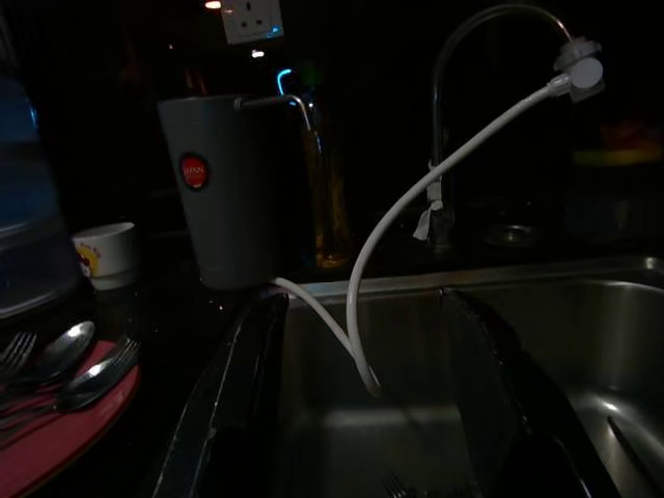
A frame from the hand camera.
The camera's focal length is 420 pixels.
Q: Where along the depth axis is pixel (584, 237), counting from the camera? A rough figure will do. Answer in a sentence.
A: The depth is 58 centimeters.
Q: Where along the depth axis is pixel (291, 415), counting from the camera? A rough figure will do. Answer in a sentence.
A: The depth is 55 centimeters.
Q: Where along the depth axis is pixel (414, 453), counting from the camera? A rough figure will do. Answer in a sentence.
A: The depth is 54 centimeters.
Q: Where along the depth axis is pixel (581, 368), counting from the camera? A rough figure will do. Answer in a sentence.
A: The depth is 55 centimeters.
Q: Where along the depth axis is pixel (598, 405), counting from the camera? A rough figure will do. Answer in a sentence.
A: The depth is 54 centimeters.
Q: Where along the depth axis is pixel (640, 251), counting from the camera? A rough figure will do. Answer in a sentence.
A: The depth is 55 centimeters.
